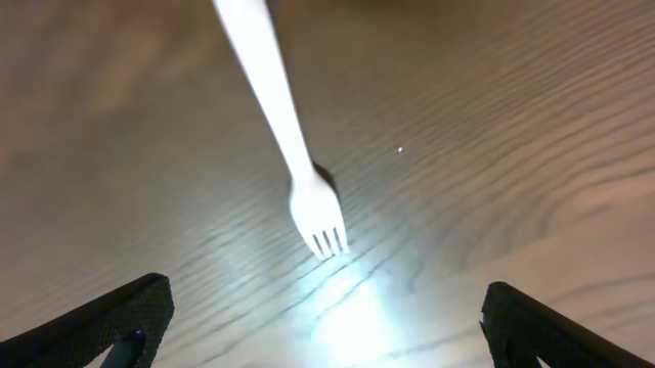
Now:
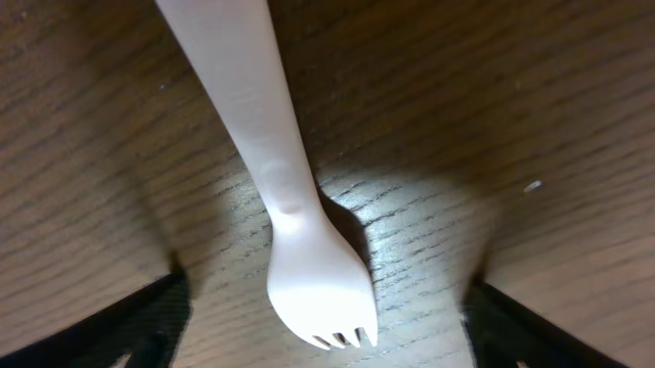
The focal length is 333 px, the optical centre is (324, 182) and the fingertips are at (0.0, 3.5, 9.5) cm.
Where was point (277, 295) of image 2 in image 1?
[294, 206]
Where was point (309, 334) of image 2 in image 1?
[311, 234]
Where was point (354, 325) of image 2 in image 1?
[332, 226]
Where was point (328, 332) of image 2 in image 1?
[320, 231]
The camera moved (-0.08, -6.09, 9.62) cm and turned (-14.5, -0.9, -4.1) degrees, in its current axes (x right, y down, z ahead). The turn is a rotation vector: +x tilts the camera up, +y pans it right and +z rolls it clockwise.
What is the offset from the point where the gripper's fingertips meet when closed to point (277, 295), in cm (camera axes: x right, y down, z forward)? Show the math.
In image 1: (294, 206)
Lens distortion: small
Without the rotation = (294, 206) rotated by (14.5, 0.9, 4.1) degrees = (300, 119)
Parallax in y = 119 - 295 = -176 px
Pixels from centre = 119 - 182 = -63 px
Depth = (focal length × move down - pixels from centre × move ahead) / parallax = (333 × (-6.09) - (-63) × 9.62) / (-176) = (-2027.97 - (-606.06)) / (-176) = -1421.91 / (-176) = 8.1 cm
Right of the camera = (x - centre x) × depth / focal length = (277 - 324) × 8.1 / 333 = -1.1 cm
Down from the camera = (y - centre y) × depth / focal length = (295 - 182) × 8.1 / 333 = 2.7 cm
Offset = (right, down, depth) - fingertips = (-1.1, 2.7, 8.1) - (0.0, 3.5, 9.5) = (-1.1, -0.8, -1.4) cm
Between the fingers? maybe
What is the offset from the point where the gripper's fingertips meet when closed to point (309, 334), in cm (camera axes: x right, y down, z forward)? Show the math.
In image 1: (311, 234)
Lens distortion: small
Without the rotation = (311, 234) rotated by (14.5, 0.9, 4.1) degrees = (316, 148)
Parallax in y = 148 - 334 = -186 px
Pixels from centre = 148 - 182 = -34 px
Depth = (focal length × move down - pixels from centre × move ahead) / parallax = (333 × (-6.09) - (-34) × 9.62) / (-186) = (-2027.97 - (-327.08)) / (-186) = -1700.89 / (-186) = 9.1 cm
Right of the camera = (x - centre x) × depth / focal length = (309 - 324) × 9.1 / 333 = -0.4 cm
Down from the camera = (y - centre y) × depth / focal length = (334 - 182) × 9.1 / 333 = 4.2 cm
Offset = (right, down, depth) - fingertips = (-0.4, 4.2, 9.1) - (0.0, 3.5, 9.5) = (-0.4, 0.7, -0.4) cm
Between the fingers? yes
